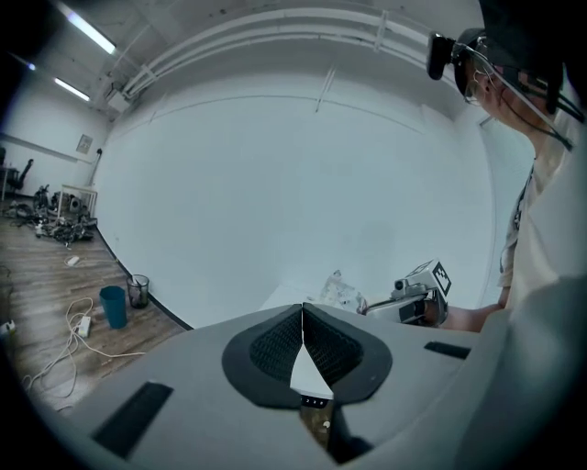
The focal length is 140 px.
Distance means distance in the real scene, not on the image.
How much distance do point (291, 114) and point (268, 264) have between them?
3.716 ft

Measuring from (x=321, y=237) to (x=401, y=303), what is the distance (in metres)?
0.663

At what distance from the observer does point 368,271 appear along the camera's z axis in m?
0.783

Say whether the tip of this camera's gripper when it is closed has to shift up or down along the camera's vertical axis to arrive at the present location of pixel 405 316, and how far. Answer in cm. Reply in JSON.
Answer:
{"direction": "down", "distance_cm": 6.6}

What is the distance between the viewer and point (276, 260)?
2.782ft

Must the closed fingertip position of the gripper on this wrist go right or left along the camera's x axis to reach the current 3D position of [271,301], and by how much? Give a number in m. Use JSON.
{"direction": "left", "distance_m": 0.135}

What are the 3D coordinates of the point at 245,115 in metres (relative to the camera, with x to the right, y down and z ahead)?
(-0.459, -1.020, 0.920)

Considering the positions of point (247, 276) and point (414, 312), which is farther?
point (247, 276)

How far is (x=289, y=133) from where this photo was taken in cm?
87.0

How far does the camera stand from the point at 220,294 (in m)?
0.884

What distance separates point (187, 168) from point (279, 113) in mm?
911

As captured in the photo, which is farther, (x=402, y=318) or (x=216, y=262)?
(x=216, y=262)

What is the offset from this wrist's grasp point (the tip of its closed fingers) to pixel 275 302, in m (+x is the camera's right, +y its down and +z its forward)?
(-0.119, 0.261, 0.497)

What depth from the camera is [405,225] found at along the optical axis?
76.1 cm

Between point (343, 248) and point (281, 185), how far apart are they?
1.809 ft

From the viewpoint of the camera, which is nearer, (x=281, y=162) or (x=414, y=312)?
(x=414, y=312)

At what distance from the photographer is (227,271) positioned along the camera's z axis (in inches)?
34.74

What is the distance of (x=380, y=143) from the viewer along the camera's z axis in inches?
31.43

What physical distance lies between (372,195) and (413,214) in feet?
1.007

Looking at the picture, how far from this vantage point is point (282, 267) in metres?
0.843

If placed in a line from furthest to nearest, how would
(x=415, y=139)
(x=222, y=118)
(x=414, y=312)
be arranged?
(x=222, y=118), (x=415, y=139), (x=414, y=312)

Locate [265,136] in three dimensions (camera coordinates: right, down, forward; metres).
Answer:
(-0.251, -0.734, 0.889)

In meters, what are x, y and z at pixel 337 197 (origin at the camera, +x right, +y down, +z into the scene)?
(0.236, -0.229, 0.819)

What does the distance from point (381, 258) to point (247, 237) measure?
2.803 feet

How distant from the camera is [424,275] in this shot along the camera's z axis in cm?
19.6

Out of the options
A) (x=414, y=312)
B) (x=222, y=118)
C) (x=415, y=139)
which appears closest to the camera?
(x=414, y=312)

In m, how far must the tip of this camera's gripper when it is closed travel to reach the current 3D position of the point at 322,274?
0.741
